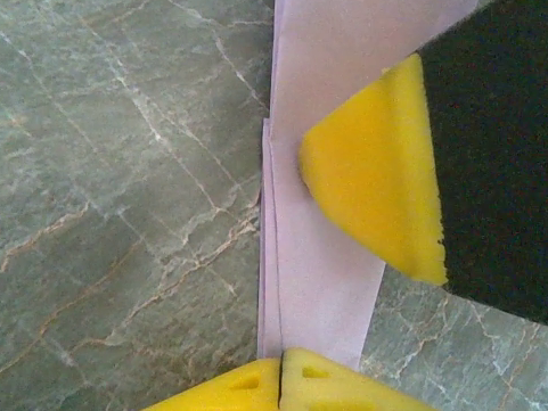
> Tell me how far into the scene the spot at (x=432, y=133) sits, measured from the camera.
2.4 inches
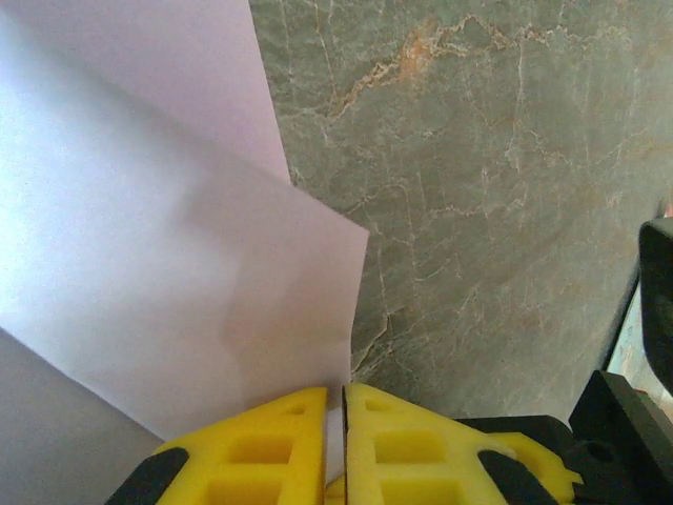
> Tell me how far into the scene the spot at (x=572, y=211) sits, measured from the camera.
8.2 inches
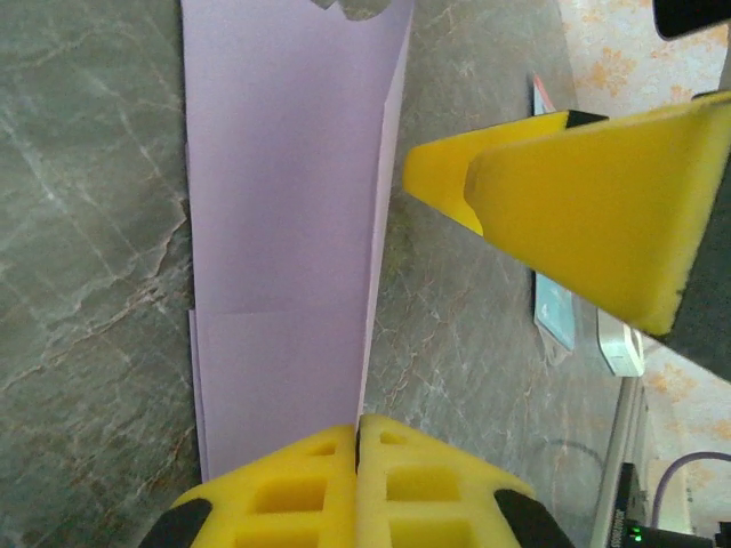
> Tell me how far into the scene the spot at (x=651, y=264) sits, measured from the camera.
2.5 inches
